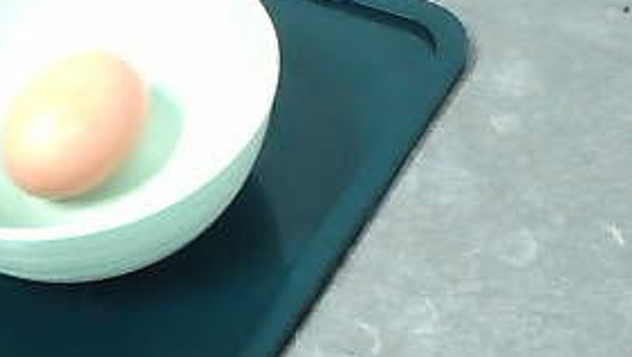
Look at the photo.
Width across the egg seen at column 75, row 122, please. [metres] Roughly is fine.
0.06 metres
